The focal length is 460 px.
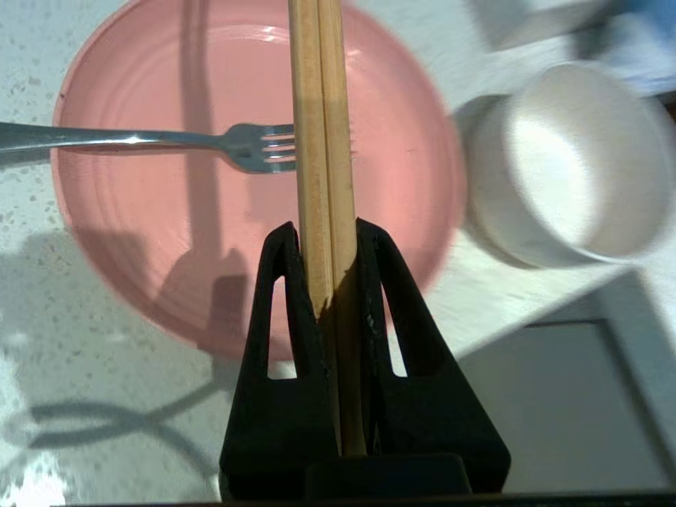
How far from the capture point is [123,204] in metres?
0.214

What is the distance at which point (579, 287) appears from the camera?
0.307 metres

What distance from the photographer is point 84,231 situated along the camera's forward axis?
193mm

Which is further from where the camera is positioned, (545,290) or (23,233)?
(545,290)

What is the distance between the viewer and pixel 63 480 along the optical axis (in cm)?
19.5

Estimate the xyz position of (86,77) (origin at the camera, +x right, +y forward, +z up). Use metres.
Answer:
(-0.123, 0.213, 0.086)

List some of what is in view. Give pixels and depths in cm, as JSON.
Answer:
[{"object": "chopsticks", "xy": [324, 127], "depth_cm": 12.4}]

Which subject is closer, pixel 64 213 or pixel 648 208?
pixel 64 213

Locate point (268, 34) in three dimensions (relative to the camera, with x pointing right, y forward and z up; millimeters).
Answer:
(-40, 258, 124)

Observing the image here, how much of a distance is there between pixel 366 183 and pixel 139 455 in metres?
0.181

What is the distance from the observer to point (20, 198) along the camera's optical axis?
21.5 cm

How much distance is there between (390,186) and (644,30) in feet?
0.634

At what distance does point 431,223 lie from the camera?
0.247m

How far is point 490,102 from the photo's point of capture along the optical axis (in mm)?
303

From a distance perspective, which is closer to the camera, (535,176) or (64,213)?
(64,213)

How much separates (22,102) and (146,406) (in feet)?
0.558

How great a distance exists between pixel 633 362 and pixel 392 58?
0.273m

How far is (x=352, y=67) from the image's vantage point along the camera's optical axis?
10.68 inches
